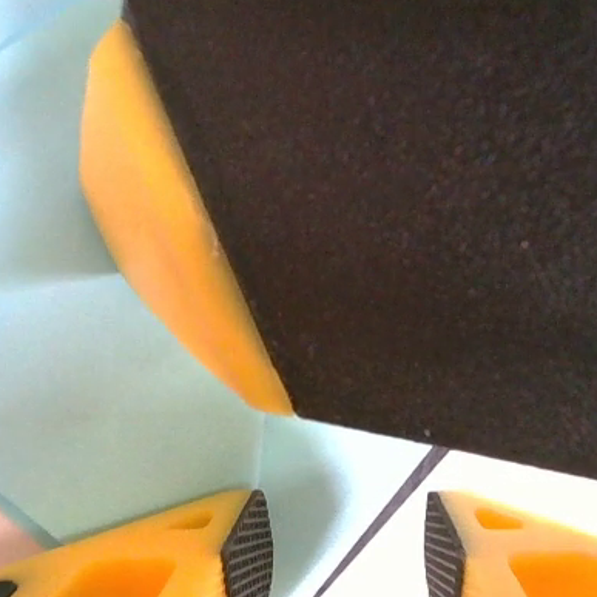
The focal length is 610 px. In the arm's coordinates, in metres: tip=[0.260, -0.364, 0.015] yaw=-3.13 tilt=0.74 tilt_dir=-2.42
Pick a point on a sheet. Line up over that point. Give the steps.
Sheet: at (0, 306)
Where the gripper would land: (313, 498)
Offset right in the picture ~ -0.046 m
Offset up in the picture ~ 0.033 m
Picture right, in the arm's axes = (cos(yaw), sin(yaw)) = (cos(-3.13), sin(-3.13)) = (-1.000, -0.012)
Picture up, in the arm's axes = (-sin(yaw), cos(yaw)) = (0.012, -1.000)
Move = offset right * picture right + offset up * picture up = -0.046 * (-1.000, -0.012) + 0.033 * (0.012, -1.000) = (0.046, -0.032) m
New position = tip + move = (0.260, -0.364) + (0.046, -0.032) = (0.306, -0.396) m
Length of the move = sqrt(0.046**2 + (-0.032)**2) = 0.056 m
Lined up before moving (within 0.02 m)? 0.056 >= 0.02, so no
